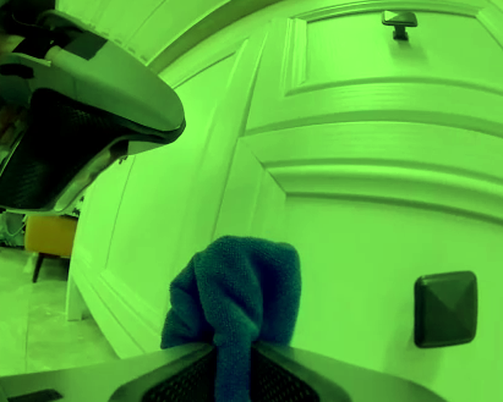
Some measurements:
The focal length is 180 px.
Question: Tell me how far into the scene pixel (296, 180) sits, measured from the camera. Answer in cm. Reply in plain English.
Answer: The distance from the camera to pixel (296, 180) comes out to 11.8 cm.

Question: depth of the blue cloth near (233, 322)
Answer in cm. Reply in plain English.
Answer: From the viewpoint of this photo, the blue cloth near (233, 322) is 8.2 cm away.

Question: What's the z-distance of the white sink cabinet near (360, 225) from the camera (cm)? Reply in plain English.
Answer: From where the picture was taken, the white sink cabinet near (360, 225) is about 9.3 cm away.

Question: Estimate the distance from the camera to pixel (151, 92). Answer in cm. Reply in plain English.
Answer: Pixel (151, 92) has a depth from the camera of 9.0 cm.

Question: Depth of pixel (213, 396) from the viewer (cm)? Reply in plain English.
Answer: The scene depth at pixel (213, 396) is 6.5 cm.

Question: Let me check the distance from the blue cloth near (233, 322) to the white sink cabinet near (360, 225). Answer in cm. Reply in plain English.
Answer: The straight-line distance between the blue cloth near (233, 322) and the white sink cabinet near (360, 225) is 8.6 cm.

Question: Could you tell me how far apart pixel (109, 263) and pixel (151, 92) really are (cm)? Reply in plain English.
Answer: As the crow flies, pixel (109, 263) to pixel (151, 92) is 29.0 cm.

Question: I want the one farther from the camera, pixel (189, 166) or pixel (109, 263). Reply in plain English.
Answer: Of pixel (189, 166) and pixel (109, 263), the one sitting further away is pixel (109, 263).

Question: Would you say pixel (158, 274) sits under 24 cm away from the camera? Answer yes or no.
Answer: yes

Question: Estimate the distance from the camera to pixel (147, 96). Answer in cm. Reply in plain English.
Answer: Seen from the camera, pixel (147, 96) lies at a depth of 8.8 cm.

